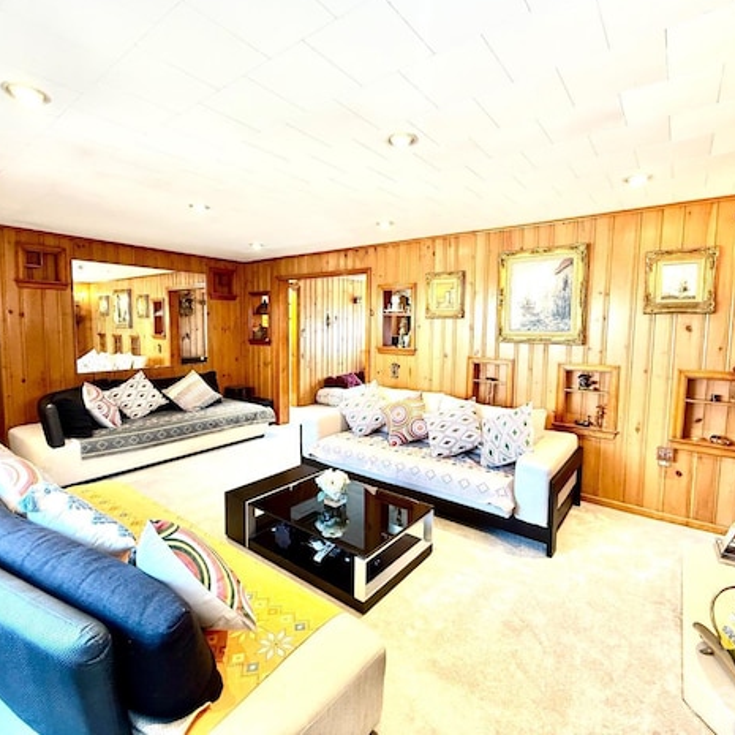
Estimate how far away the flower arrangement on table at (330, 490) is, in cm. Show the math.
Edge pixels: (332, 469), (332, 507)
Actual size ≈ 23.2 cm
Size in the image = 507 - 469 = 38 px
Focal length ≈ 420 px
Distance = focal length * actual size / size in the image = 420 * 23.2 / 38 = 256.4 cm
